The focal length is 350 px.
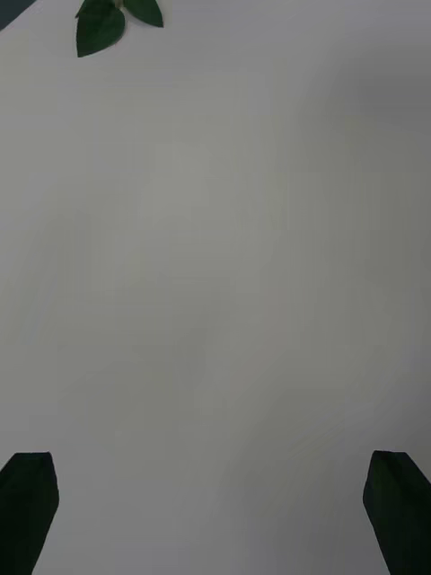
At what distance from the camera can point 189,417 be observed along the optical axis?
0.24m

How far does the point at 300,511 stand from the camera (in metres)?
0.22

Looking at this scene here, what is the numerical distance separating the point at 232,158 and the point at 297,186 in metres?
0.06

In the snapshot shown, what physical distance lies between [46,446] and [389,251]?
0.29 metres

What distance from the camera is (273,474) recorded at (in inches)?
8.88

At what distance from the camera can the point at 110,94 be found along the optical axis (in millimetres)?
343

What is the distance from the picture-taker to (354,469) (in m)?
0.23

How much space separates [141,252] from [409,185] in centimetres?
23.9

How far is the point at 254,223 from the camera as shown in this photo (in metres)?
0.29

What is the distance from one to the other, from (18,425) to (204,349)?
5.31 inches

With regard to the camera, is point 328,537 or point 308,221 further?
point 308,221

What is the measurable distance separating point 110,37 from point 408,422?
1.481 feet

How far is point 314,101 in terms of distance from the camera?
0.34 metres

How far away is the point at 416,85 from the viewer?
352 mm

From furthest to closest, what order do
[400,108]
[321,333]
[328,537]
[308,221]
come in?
1. [400,108]
2. [308,221]
3. [321,333]
4. [328,537]

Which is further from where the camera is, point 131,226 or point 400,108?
point 400,108

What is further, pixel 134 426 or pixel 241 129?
pixel 241 129

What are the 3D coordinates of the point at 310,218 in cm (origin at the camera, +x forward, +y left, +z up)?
(29.4, -8.1, 5.8)

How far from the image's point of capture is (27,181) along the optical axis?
305 mm

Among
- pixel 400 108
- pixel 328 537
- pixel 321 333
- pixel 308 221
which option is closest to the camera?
pixel 328 537

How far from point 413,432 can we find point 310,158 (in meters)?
0.23

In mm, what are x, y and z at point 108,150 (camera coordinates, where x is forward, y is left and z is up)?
(319, 96, 125)

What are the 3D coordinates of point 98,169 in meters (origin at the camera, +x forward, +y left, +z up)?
(0.311, 0.102, 0.105)
